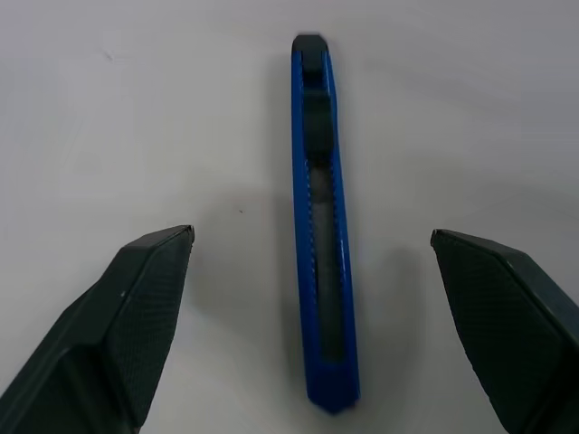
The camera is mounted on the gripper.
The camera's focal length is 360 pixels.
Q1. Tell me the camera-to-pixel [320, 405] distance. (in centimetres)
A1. 9.4 cm

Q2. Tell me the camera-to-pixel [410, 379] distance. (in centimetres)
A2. 9.9 cm

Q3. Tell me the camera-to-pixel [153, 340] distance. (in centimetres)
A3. 7.3 cm

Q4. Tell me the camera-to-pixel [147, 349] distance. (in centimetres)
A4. 7.0 cm

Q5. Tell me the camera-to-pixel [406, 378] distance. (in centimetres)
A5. 10.0 cm

